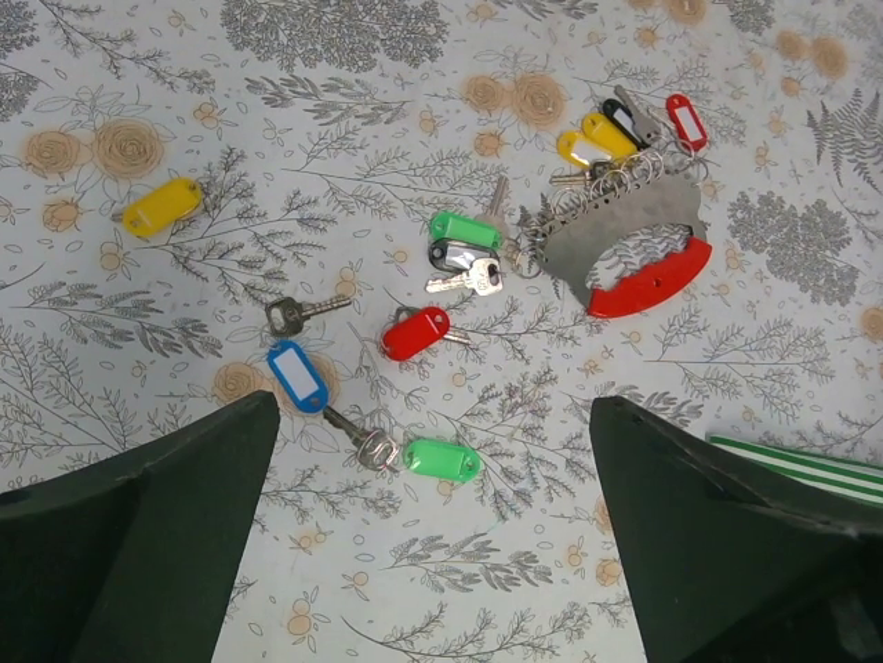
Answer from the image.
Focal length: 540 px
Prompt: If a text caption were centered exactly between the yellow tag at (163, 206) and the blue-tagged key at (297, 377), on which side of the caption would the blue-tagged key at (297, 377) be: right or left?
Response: right

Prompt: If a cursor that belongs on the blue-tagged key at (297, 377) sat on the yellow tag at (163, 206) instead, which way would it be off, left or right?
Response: left

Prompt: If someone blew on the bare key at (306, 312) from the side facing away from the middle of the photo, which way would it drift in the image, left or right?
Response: right

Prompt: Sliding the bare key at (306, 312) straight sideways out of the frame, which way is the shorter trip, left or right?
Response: left

